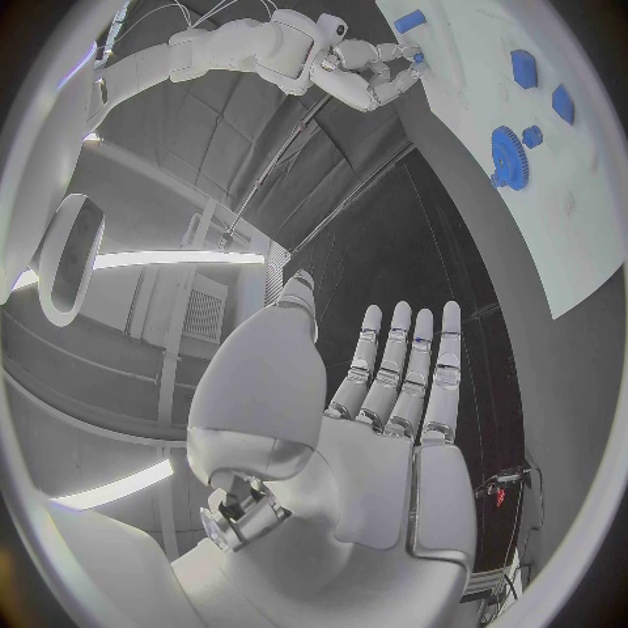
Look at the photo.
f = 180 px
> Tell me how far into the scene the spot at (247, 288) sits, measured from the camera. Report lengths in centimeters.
162.5
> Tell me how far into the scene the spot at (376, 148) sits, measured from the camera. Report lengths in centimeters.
98.2
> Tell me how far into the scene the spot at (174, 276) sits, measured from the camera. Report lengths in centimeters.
113.0
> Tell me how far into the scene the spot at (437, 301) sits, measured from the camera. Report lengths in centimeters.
70.0
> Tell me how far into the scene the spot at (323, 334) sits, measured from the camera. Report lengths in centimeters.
109.4
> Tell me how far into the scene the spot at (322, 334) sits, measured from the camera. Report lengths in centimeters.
108.0
